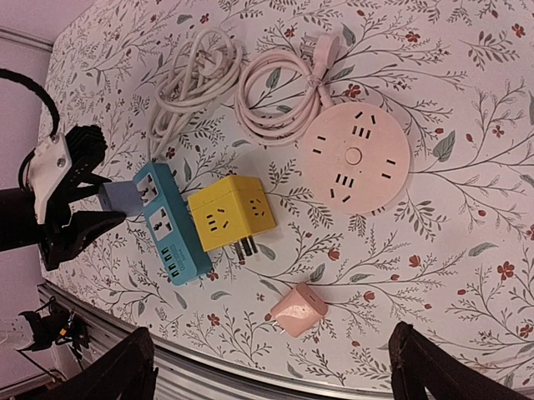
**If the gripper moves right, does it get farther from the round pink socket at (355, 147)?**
No

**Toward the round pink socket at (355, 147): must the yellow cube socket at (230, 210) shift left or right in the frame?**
Right

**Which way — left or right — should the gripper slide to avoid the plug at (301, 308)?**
Left

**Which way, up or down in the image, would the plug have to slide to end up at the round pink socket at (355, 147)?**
Up

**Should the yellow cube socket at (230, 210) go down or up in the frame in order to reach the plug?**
Down

